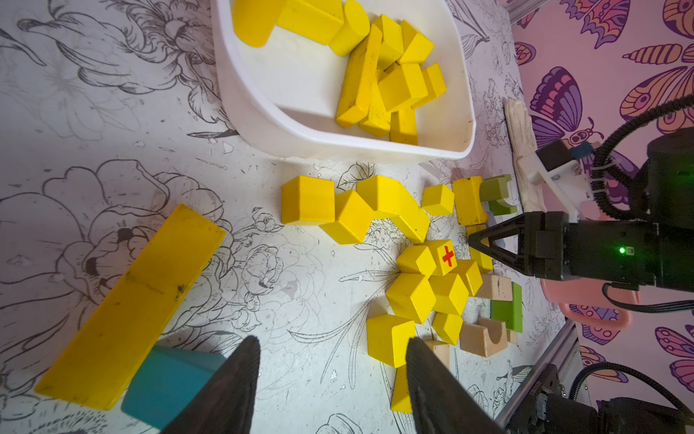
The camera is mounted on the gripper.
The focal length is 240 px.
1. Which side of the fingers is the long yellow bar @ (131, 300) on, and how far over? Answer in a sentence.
To line the gripper up with the long yellow bar @ (131, 300), it needs to move 9.9cm to the left.
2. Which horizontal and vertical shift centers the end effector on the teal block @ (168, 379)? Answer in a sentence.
The planar move that aligns the end effector with the teal block @ (168, 379) is 8.4cm to the left and 3.8cm down.
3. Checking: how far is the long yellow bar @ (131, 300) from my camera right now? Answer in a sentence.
The z-distance from the camera to the long yellow bar @ (131, 300) is 11.8cm.
